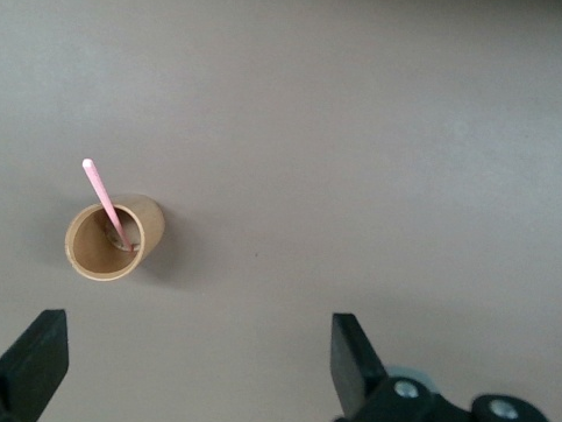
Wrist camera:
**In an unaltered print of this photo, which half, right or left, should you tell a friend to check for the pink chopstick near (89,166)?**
Left

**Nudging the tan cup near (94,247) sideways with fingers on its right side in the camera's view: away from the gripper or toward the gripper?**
Away from the gripper

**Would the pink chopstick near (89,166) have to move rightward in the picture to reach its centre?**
Yes

